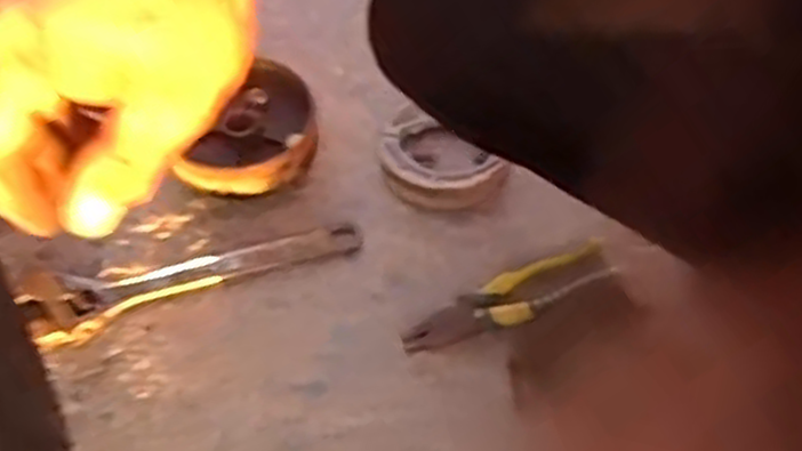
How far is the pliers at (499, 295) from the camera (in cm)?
73.2
